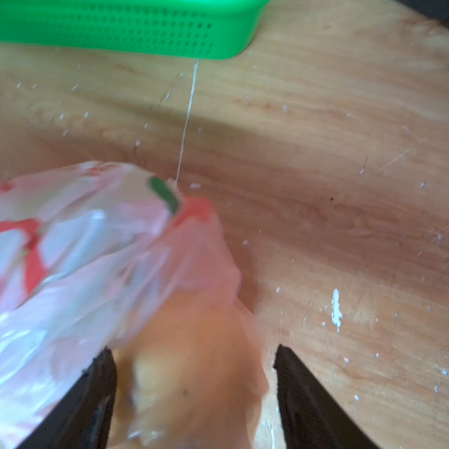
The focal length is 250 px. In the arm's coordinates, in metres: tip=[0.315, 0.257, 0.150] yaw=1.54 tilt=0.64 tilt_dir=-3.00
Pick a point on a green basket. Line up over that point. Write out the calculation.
Green basket: pixel (195, 28)
Going straight down, the gripper lands at: (213, 303)
Gap right in the picture ~ -0.007 m
Gap up in the picture ~ 0.205 m
Picture right, in the arm's axes = (cos(yaw), sin(yaw)) = (cos(1.54), sin(1.54)) = (0.031, 1.000)
Picture up, in the arm's axes = (-sin(yaw), cos(yaw)) = (-1.000, 0.031)
Move = gap right * picture right + gap up * picture up = -0.007 * (0.031, 1.000) + 0.205 * (-1.000, 0.031) = (-0.205, -0.001) m
Target = tip + move = (0.315, 0.257) + (-0.205, -0.001) = (0.110, 0.256) m
Distance to move = sqrt((-0.205)**2 + (-0.001)**2) = 0.205 m
Lined up before moving (within 0.02 m)? 0.205 >= 0.02, so no
